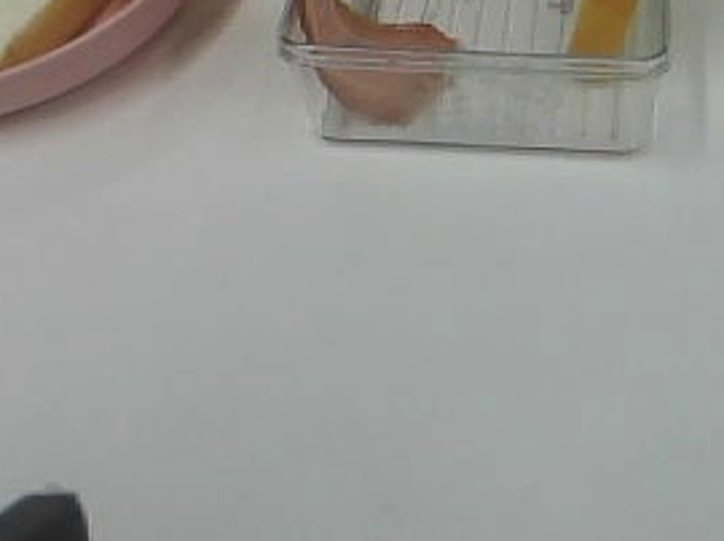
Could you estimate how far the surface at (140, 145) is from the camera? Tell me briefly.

It's 496 mm away.

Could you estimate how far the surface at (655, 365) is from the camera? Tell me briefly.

It's 412 mm away.

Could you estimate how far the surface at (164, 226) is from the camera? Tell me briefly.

It's 471 mm away.

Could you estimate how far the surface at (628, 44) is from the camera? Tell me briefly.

It's 473 mm away.

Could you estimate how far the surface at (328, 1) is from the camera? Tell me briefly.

It's 468 mm away.

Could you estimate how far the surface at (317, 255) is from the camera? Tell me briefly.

It's 455 mm away.

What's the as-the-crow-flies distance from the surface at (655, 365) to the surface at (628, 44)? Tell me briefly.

roughly 127 mm

